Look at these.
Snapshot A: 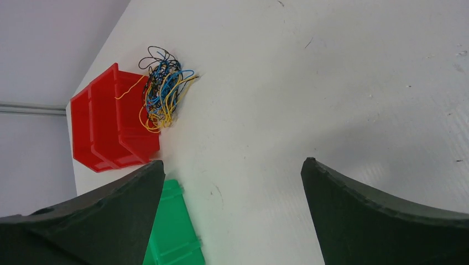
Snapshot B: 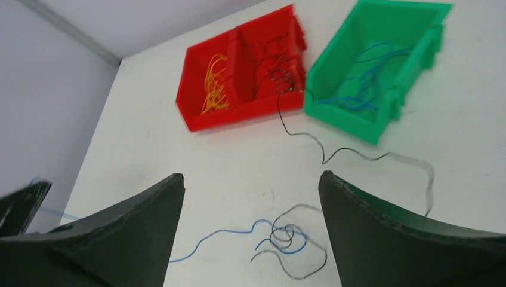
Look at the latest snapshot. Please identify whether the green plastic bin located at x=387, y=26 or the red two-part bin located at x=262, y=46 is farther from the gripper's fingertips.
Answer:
the red two-part bin
